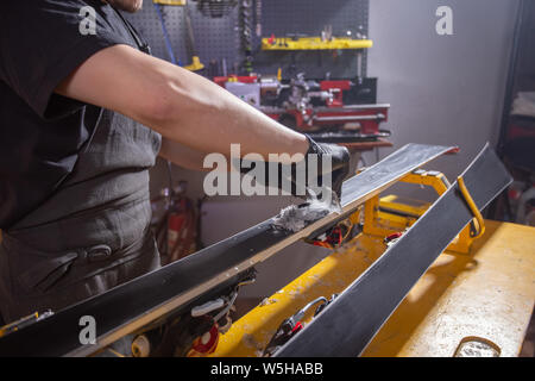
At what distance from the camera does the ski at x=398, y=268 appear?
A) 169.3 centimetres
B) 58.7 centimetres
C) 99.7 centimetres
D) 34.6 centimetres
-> C
